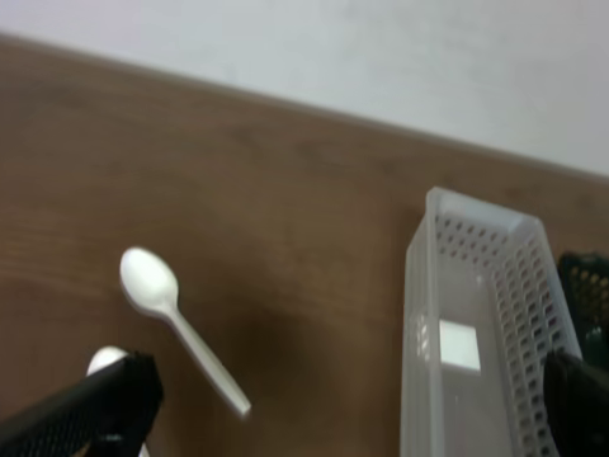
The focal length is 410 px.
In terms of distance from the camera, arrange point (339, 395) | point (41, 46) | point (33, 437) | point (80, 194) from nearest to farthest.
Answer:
point (33, 437), point (339, 395), point (80, 194), point (41, 46)

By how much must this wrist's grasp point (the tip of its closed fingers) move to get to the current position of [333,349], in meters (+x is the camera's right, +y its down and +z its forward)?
(0.017, 0.073, 0.269)

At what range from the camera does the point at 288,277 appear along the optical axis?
0.40 metres

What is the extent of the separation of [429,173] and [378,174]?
81mm

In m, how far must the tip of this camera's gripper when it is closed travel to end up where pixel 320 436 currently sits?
0.25

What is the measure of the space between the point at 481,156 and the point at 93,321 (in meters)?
0.56

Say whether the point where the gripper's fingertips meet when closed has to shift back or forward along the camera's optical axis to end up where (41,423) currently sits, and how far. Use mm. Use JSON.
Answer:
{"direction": "back", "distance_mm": 28}

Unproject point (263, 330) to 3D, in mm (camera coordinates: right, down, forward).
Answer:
(-35, 89, 363)

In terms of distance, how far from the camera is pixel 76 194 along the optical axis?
0.42m

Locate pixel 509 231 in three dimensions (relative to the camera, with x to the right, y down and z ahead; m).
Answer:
(0.213, 0.003, 0.408)

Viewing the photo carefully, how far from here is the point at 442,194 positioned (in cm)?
39.3

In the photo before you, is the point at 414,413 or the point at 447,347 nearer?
the point at 414,413

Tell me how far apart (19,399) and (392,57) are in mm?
517

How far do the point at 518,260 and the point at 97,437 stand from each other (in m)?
0.42

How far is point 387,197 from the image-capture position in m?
0.51

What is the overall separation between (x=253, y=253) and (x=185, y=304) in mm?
82

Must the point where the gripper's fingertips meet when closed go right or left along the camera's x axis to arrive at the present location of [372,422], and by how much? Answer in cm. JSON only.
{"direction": "right", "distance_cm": 4.7}

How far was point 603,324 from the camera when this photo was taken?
0.42 metres

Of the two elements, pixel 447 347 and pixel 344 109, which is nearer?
pixel 447 347

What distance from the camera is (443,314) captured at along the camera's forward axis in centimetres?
41.0

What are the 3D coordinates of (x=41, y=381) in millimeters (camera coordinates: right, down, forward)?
(-183, 107, 306)

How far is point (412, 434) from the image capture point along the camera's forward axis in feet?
1.01

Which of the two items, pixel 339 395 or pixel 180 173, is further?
pixel 180 173

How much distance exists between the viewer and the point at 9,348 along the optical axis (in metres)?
0.32

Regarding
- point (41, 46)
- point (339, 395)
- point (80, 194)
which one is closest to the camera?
point (339, 395)

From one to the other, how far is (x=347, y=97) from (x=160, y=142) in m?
0.26

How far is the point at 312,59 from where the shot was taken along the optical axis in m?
0.54
